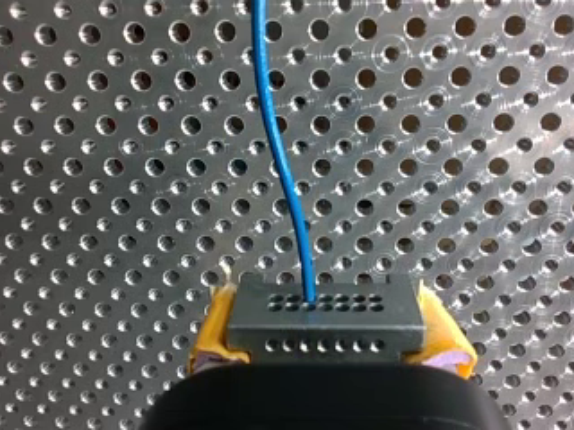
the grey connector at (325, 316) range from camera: 111 millimetres
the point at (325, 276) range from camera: 280 millimetres
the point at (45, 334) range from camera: 310 millimetres
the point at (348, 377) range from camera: 82 millimetres
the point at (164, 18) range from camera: 238 millimetres
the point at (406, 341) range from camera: 109 millimetres
